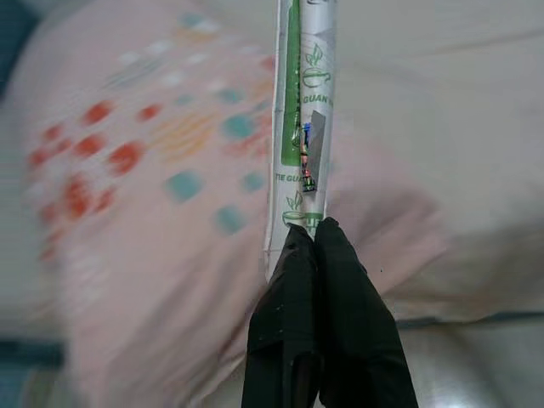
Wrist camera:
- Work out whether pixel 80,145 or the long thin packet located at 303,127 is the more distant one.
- pixel 80,145
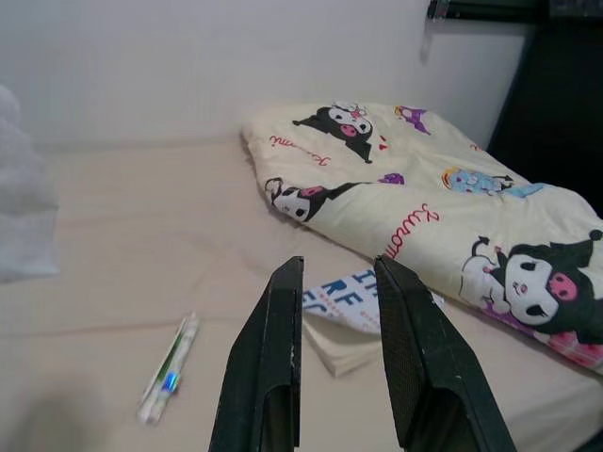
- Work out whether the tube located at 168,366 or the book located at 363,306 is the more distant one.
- the book
